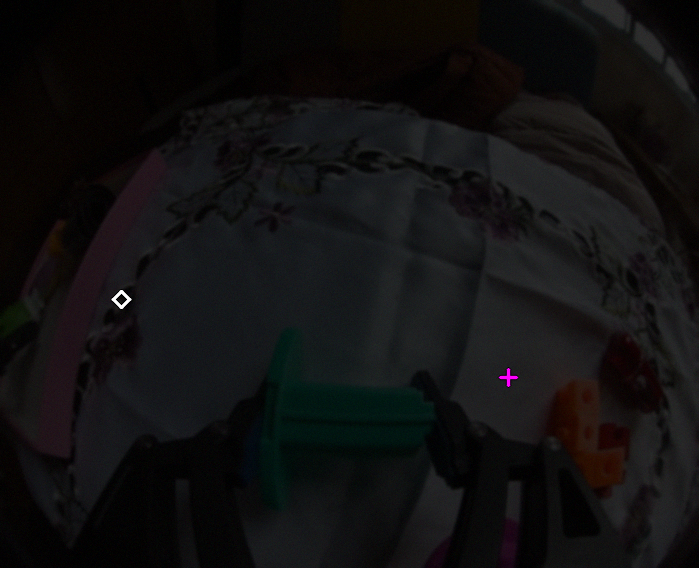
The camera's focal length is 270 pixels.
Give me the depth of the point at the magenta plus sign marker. The point at the magenta plus sign marker sits about 11.3 centimetres away.
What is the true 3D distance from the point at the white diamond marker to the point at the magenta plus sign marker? Approximately 24.7 centimetres.
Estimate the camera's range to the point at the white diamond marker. Roughly 14.1 centimetres from the viewpoint.
